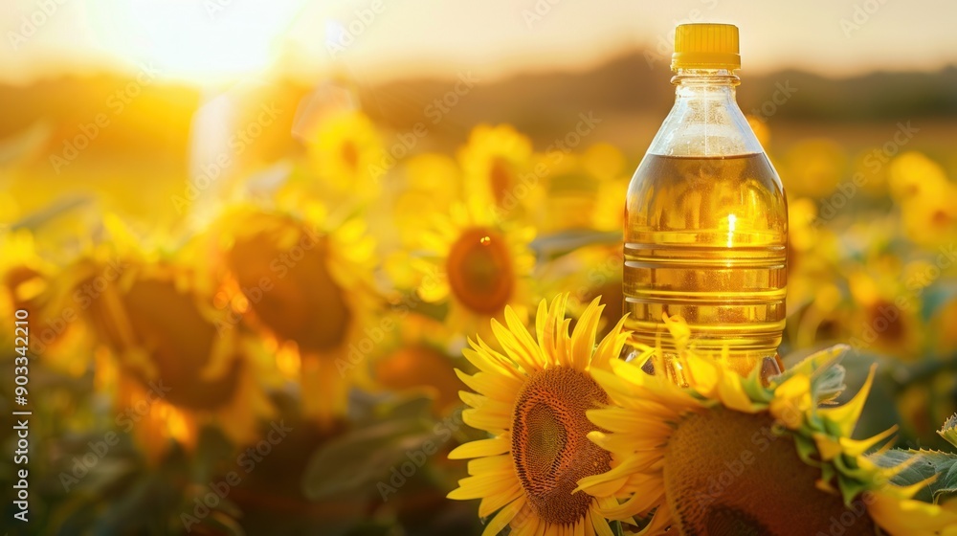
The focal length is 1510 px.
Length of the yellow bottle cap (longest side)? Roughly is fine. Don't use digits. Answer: three centimetres
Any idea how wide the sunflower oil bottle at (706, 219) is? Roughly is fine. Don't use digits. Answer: nine centimetres
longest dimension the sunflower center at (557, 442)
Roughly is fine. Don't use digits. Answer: eight centimetres
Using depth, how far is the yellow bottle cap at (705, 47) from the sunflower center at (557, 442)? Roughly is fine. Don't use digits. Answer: twenty-three centimetres
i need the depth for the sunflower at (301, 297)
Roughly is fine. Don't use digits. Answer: one hundred seven centimetres
